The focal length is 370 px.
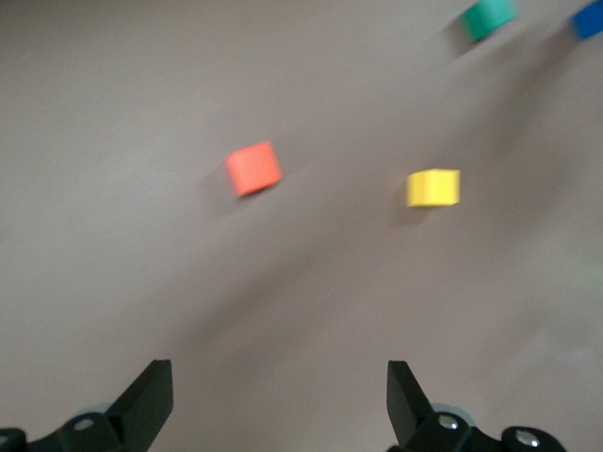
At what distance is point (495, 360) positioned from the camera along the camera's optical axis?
24.92 inches

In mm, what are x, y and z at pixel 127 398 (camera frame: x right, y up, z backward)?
(-57, -55, -118)

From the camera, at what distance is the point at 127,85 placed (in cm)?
43.8

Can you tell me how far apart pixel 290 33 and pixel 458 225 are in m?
0.390

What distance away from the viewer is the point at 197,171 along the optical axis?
468 millimetres

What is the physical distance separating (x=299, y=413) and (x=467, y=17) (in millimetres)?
665

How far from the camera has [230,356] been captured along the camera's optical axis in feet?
1.606

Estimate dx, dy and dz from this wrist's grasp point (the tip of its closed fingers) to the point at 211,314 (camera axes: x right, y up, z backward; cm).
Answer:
(-11.2, -4.9, -31.5)

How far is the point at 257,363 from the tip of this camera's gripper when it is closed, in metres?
0.363

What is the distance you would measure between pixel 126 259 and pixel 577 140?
78.6cm

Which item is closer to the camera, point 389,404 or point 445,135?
point 389,404

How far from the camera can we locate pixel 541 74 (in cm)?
63.9

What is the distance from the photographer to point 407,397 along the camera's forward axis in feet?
0.391

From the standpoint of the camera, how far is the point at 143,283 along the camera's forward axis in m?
0.452

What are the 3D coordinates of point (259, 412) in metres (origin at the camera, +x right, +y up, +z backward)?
(-0.062, -0.254, -0.505)

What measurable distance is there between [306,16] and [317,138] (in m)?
0.169

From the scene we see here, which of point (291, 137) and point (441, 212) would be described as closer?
point (291, 137)

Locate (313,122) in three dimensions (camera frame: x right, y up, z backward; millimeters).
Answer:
(12, 151, -514)

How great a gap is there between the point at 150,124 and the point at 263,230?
0.193 meters

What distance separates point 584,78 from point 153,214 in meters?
0.786

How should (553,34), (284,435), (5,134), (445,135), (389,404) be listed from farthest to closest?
1. (553,34)
2. (445,135)
3. (284,435)
4. (5,134)
5. (389,404)

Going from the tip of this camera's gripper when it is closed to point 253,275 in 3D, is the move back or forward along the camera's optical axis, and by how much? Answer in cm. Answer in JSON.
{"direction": "forward", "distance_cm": 33.1}

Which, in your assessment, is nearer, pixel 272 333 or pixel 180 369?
pixel 180 369

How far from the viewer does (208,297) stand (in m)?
0.478

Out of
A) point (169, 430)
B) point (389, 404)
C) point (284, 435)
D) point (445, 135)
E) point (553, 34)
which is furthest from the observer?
point (553, 34)

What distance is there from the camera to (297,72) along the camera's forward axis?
504mm

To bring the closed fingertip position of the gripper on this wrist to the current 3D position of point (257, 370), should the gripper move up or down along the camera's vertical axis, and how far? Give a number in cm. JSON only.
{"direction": "down", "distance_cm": 13.2}
